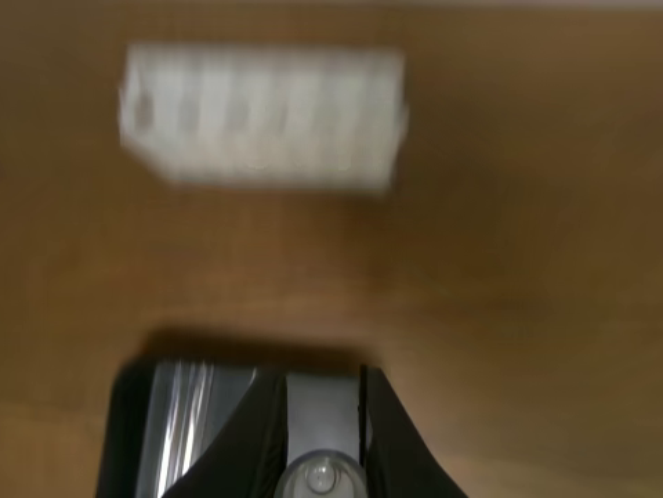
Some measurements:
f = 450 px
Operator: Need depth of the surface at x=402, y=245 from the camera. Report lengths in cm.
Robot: 35 cm or so.
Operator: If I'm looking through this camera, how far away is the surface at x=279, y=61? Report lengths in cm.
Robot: 38 cm, roughly.
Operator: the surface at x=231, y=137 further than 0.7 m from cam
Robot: No
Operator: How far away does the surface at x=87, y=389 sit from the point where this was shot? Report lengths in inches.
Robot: Maybe 13 in.
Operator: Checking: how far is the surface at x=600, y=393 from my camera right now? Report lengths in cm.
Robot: It's about 32 cm away.
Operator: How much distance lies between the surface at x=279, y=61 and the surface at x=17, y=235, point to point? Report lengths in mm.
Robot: 263 mm
